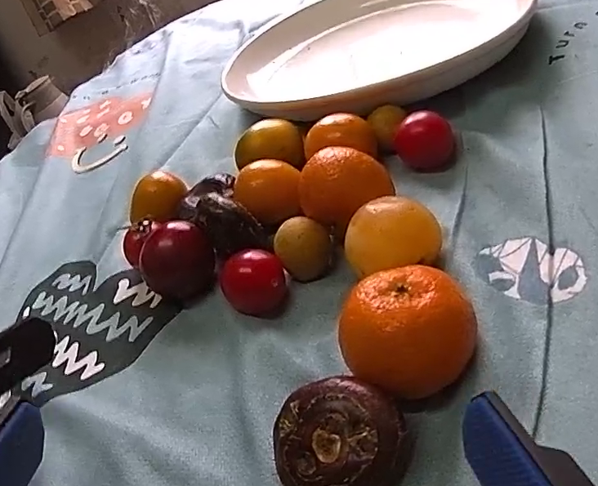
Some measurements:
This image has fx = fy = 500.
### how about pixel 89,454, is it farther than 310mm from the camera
no

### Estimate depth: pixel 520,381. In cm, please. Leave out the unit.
14.6

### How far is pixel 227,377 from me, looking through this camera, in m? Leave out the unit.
0.199

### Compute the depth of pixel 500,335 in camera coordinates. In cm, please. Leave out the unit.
16.2

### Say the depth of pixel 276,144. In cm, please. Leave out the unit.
28.2

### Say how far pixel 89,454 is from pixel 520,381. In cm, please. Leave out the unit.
17.3

